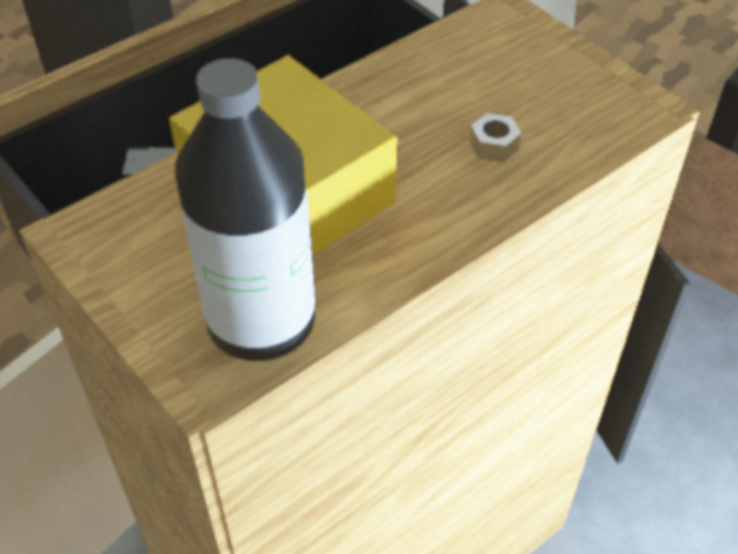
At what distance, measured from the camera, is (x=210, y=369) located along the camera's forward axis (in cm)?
62.2

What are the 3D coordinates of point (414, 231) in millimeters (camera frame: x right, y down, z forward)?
(31, -31, 697)

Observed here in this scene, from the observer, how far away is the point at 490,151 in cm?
73.7

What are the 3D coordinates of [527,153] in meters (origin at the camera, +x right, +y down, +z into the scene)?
(0.117, -0.091, 0.748)

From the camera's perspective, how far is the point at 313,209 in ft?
2.136

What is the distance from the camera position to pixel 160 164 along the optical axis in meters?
0.742

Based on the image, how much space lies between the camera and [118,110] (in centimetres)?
88.6

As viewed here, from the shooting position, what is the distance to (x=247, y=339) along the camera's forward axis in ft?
1.996

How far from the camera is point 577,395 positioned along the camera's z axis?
999 mm

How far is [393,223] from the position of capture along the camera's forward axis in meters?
0.702

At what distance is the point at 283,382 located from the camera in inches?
24.21

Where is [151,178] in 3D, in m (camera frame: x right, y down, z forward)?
(-0.157, -0.071, 0.732)
